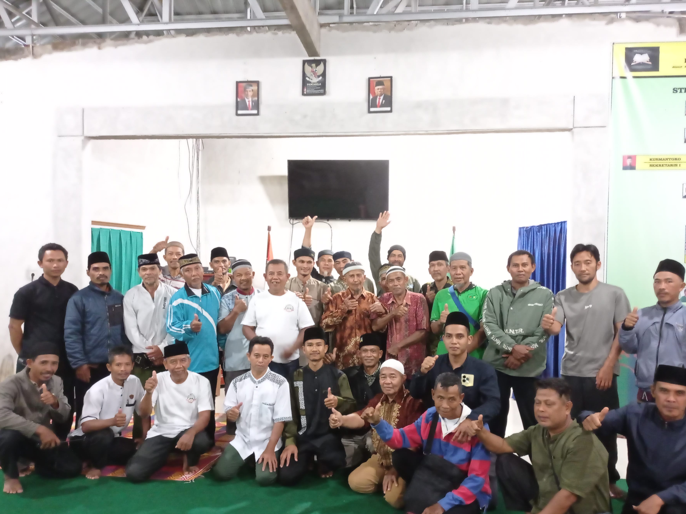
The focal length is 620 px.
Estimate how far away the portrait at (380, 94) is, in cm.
615.0
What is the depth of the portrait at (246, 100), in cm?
628.0
